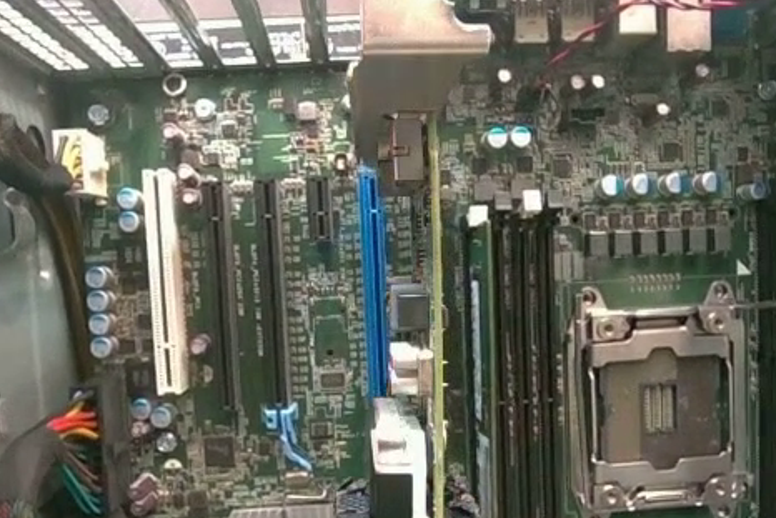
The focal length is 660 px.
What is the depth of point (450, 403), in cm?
26.9
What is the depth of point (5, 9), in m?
0.186
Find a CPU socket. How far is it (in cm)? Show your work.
Pixel: (660, 373)
Endpoints: (657, 308), (657, 508)
Apparent span = 508 − 308 = 200 px
Real span ≈ 8.4 cm
Depth = focal length × real span ÷ apparent span = 660 × 8.4 ÷ 200 = 27.7 cm
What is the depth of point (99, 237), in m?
0.259
